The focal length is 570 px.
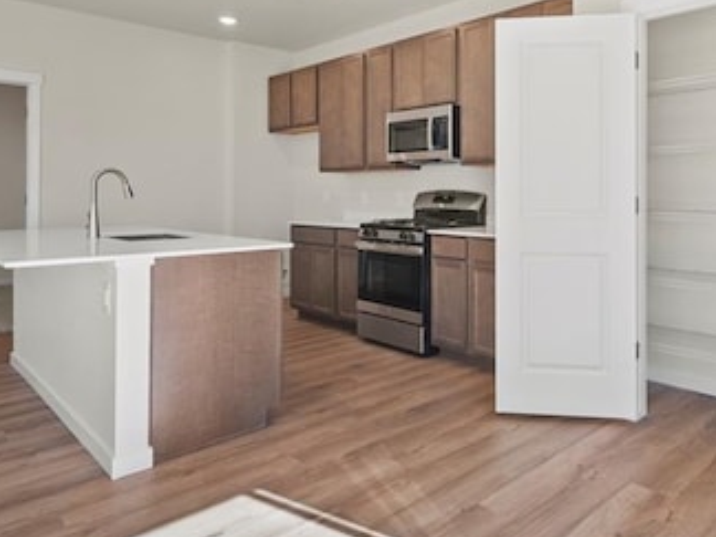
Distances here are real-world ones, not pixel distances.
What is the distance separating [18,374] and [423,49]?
3.47 m

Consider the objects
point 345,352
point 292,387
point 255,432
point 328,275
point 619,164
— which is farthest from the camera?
point 328,275

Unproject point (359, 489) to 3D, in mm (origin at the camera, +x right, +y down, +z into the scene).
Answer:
(42, 824, 2352)

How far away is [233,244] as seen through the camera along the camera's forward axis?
2906 millimetres

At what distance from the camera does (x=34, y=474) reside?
9.05 ft

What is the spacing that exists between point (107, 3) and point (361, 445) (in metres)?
4.37

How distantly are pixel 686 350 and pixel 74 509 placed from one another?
2.99 meters

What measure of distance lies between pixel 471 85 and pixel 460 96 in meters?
0.14

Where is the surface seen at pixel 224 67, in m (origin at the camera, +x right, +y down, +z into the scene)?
(-1.34, -2.16, 6.22)

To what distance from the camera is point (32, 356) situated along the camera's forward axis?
397cm

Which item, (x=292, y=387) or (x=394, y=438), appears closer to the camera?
(x=394, y=438)

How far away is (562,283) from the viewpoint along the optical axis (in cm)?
279

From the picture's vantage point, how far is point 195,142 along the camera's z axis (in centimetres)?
616

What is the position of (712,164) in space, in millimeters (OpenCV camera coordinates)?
(2029, -581, 2857)

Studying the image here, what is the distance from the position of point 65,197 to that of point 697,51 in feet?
17.1

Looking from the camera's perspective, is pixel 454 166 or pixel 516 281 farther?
pixel 454 166

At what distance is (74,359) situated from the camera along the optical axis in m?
3.19

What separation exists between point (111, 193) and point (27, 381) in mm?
2187

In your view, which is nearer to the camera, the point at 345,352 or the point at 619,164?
the point at 619,164

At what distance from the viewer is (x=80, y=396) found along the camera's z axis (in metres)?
3.10

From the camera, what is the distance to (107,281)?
8.79 feet

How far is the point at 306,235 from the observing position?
18.0 feet

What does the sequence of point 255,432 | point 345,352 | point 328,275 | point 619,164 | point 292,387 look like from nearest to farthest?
point 619,164 → point 255,432 → point 292,387 → point 345,352 → point 328,275
